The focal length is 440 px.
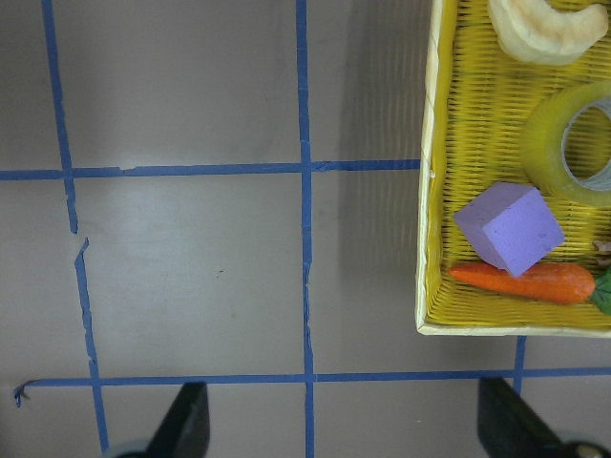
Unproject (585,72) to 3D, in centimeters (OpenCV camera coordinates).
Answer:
(26.9, -15.3, 42.4)

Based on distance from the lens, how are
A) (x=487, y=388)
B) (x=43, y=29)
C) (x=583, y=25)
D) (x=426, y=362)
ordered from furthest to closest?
1. (x=426, y=362)
2. (x=43, y=29)
3. (x=583, y=25)
4. (x=487, y=388)

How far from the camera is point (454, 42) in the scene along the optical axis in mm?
416

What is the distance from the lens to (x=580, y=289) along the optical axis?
0.429 m

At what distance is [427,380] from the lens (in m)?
0.500

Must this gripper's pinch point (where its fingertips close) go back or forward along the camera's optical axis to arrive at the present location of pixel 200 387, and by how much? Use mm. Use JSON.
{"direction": "back", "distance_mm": 21}

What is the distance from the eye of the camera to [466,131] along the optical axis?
433mm

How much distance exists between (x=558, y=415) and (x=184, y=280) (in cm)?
45.4

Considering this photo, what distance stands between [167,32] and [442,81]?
0.260 m

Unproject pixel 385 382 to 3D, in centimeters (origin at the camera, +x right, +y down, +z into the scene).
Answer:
(8.9, 17.2, 50.1)

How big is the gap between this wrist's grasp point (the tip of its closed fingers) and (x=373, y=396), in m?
0.375

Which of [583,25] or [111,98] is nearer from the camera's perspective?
[583,25]

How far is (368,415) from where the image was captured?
51.0 cm

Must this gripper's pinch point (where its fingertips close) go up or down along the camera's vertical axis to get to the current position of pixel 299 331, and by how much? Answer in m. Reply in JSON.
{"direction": "down", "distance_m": 0.053}

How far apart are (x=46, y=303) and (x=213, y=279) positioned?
18.8 cm

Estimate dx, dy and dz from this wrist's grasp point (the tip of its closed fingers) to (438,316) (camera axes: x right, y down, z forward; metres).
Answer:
(0.111, 0.022, 0.253)

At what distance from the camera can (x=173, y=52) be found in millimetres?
424

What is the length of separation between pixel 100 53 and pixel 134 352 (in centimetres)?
31.5

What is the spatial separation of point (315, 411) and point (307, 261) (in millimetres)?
180

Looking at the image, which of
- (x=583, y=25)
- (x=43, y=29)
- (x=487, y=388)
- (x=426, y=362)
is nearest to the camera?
(x=487, y=388)

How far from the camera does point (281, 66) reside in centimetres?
42.7

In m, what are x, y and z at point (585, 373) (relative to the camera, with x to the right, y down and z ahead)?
(0.315, 0.162, 0.498)

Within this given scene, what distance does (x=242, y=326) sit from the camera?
48.7cm

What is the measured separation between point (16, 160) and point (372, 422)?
1.567ft

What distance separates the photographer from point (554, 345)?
491mm

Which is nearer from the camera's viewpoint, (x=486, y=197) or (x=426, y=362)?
(x=486, y=197)

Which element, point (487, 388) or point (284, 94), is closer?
point (487, 388)
